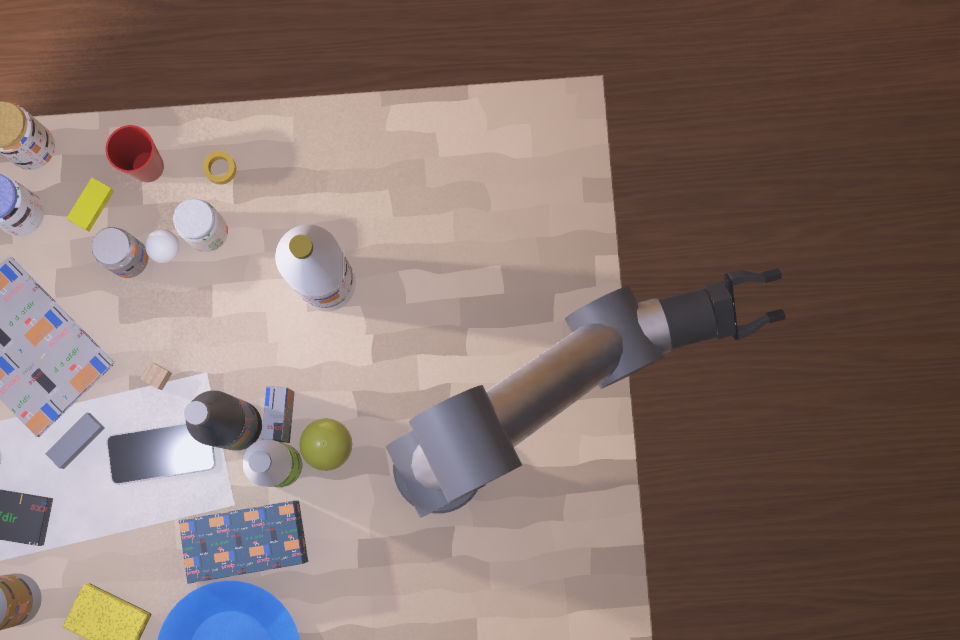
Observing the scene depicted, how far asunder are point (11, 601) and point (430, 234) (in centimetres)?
80.0

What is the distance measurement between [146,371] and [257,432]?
0.19m

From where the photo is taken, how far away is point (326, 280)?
1870 millimetres

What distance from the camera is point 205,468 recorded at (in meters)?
2.06

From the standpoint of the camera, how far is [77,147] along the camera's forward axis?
2136 mm

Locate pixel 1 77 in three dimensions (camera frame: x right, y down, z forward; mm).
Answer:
(-1016, -515, 2936)

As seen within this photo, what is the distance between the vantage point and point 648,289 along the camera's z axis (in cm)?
287.4

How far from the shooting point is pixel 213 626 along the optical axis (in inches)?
80.22

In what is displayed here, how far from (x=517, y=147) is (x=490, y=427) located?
61.3cm

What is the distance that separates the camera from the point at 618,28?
2.95m

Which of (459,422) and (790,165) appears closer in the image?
(459,422)

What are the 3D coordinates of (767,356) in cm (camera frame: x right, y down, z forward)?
(59.4, 7.5, 285.6)

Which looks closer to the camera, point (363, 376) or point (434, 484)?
point (434, 484)

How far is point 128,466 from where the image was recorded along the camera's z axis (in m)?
2.06

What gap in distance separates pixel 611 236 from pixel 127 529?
0.85m

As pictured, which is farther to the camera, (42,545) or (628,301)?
(42,545)

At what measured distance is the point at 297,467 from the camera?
2.02 m

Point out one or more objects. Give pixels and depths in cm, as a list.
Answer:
- box (243, 541): 199.3 cm
- jar (200, 225): 201.0 cm
